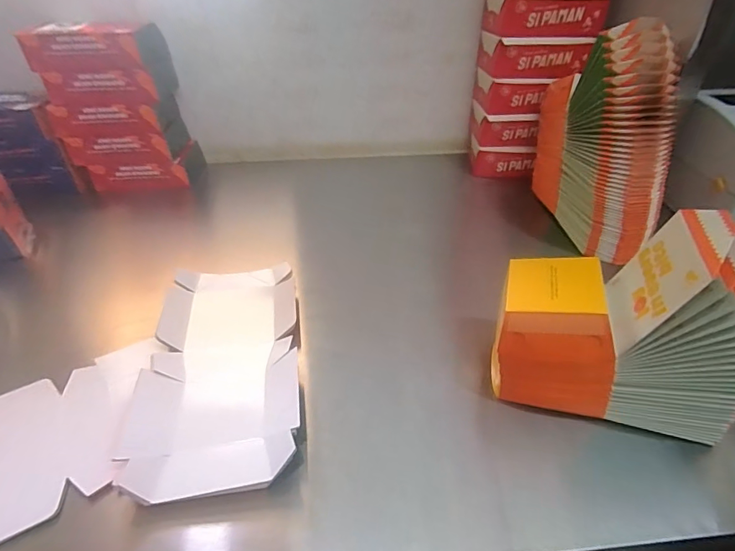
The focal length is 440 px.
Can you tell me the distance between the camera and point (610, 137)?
61.1 centimetres

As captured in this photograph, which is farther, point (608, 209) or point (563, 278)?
point (608, 209)

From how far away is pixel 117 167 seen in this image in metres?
0.84

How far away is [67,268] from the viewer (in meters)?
0.89

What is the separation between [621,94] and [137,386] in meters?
0.71

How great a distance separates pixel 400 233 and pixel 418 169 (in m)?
0.21

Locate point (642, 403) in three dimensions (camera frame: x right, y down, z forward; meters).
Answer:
(0.276, 0.129, 0.431)

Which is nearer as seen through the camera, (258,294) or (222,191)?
(258,294)

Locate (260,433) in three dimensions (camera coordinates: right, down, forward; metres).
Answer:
(-0.108, 0.161, 0.447)

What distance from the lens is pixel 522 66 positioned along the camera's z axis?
772 mm

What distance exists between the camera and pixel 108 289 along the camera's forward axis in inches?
38.22

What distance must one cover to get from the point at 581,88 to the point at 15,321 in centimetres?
96.8

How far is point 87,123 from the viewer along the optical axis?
779mm

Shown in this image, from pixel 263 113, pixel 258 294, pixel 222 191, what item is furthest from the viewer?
pixel 222 191

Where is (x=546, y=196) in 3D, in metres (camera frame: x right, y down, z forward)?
(0.332, -0.146, 0.808)

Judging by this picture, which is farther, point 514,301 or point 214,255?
point 214,255

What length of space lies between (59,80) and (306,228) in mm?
661

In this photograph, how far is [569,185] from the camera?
0.72 meters

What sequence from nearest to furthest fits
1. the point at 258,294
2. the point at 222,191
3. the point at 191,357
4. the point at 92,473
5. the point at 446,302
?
the point at 92,473 < the point at 191,357 < the point at 258,294 < the point at 222,191 < the point at 446,302

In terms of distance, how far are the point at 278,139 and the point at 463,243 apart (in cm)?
52.5

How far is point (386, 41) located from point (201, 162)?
0.45 metres

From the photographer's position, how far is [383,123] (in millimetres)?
950

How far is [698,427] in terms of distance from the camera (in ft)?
1.40
